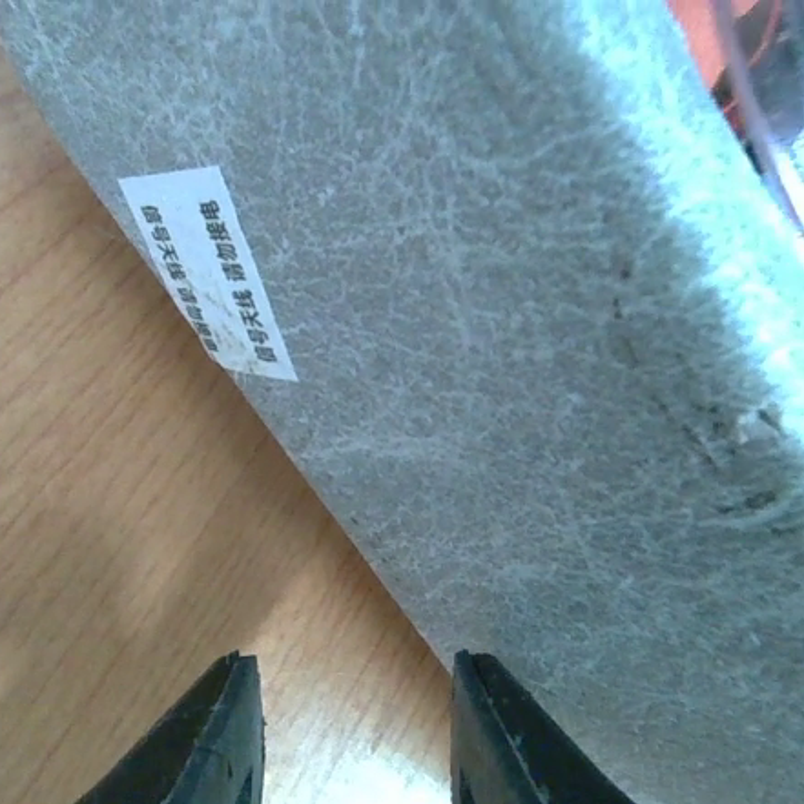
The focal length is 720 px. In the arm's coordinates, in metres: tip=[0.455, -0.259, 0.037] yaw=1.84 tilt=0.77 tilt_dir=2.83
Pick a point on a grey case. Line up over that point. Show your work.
Grey case: pixel (584, 414)
Where the gripper would land: (285, 678)
Error right in the image: about 0.000 m
Error up in the image: about 0.029 m
Image right, in the arm's axes = (cos(yaw), sin(yaw)) = (cos(1.84), sin(1.84)) = (-0.266, 0.964)
Image up, in the arm's axes = (-sin(yaw), cos(yaw)) = (-0.964, -0.266)
Move = error right * image right + error up * image up = 0.000 * (-0.266, 0.964) + 0.029 * (-0.964, -0.266) = (-0.028, -0.008) m
Goal = tip + move = (0.455, -0.259) + (-0.028, -0.008) = (0.427, -0.267) m
Distance to move = sqrt((-0.028)^2 + (-0.008)^2) = 0.029 m
Lined up already (within 0.02 m)? 0.029 >= 0.02, so no
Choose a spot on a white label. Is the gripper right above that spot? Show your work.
White label: pixel (183, 208)
Where the gripper would land: (285, 678)
Error right in the image: about -0.029 m
Error up in the image: about 0.055 m
Image right, in the arm's axes = (cos(yaw), sin(yaw)) = (cos(1.84), sin(1.84)) = (-0.266, 0.964)
Image up, in the arm's axes = (-sin(yaw), cos(yaw)) = (-0.964, -0.266)
Move = error right * image right + error up * image up = -0.029 * (-0.266, 0.964) + 0.055 * (-0.964, -0.266) = (-0.045, -0.043) m
Goal = tip + move = (0.455, -0.259) + (-0.045, -0.043) = (0.410, -0.302) m
Distance to move = sqrt((-0.045)^2 + (-0.043)^2) = 0.062 m
Lined up (within 0.02 m)? 0.062 >= 0.02, so no
